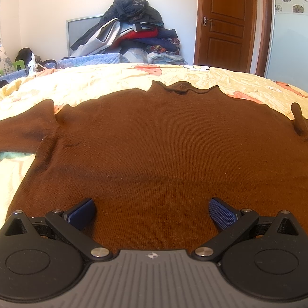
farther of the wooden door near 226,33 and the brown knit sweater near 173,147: The wooden door
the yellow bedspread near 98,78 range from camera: 44.4 cm
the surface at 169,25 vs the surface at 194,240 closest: The surface at 194,240
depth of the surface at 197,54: 216.8 cm
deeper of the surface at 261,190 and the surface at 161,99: The surface at 161,99
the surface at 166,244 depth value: 11.7 cm
